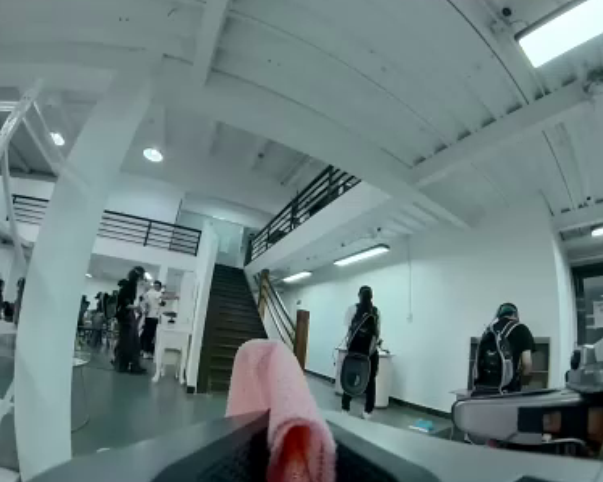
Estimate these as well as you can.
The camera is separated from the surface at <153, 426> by 1.42 meters.
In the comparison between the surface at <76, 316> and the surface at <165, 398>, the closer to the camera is the surface at <76, 316>.
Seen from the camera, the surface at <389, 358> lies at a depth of 3.08 meters.
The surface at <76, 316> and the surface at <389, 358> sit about 3.50 meters from each other.
